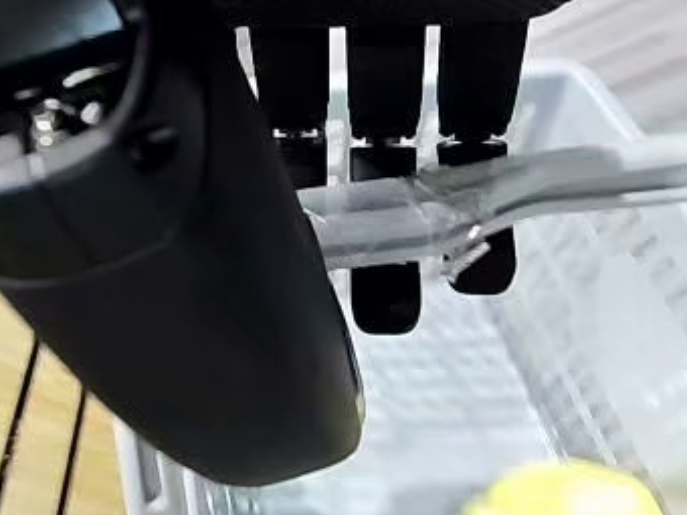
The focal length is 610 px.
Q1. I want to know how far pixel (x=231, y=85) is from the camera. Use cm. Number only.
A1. 6.1

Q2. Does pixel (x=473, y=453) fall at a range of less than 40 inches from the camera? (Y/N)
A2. Y

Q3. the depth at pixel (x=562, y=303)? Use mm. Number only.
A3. 402

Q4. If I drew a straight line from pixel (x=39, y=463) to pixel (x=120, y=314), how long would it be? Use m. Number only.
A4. 0.768

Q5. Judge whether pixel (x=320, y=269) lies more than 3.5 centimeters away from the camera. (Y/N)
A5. Y

